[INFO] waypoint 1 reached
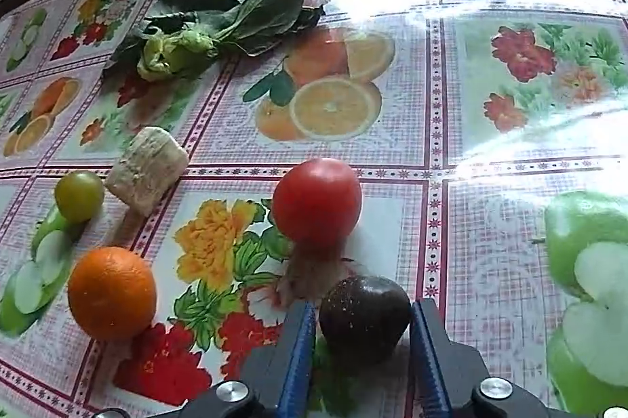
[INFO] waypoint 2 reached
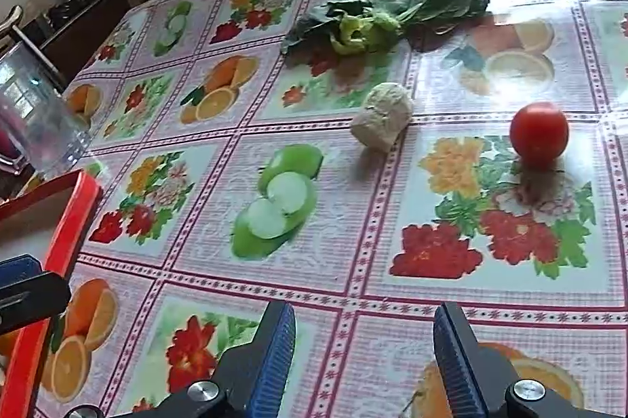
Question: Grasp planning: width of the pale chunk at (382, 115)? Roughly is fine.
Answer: Approximately 1 inch.

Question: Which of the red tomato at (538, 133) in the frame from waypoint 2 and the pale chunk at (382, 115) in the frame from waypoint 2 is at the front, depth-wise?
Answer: Looks like the red tomato.

